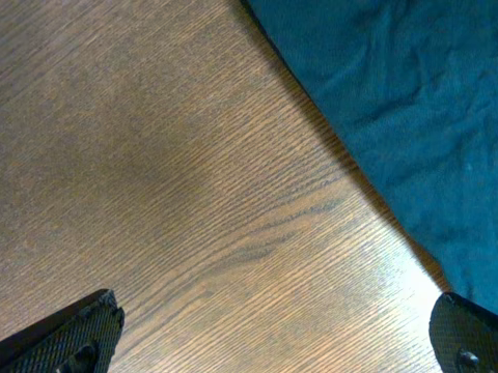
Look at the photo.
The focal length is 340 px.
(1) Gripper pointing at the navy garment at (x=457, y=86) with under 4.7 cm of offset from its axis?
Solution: Nope
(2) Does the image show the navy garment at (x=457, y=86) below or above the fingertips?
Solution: Above
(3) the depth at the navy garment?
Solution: 18.5 cm
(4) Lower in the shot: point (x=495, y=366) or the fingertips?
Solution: Point (x=495, y=366)
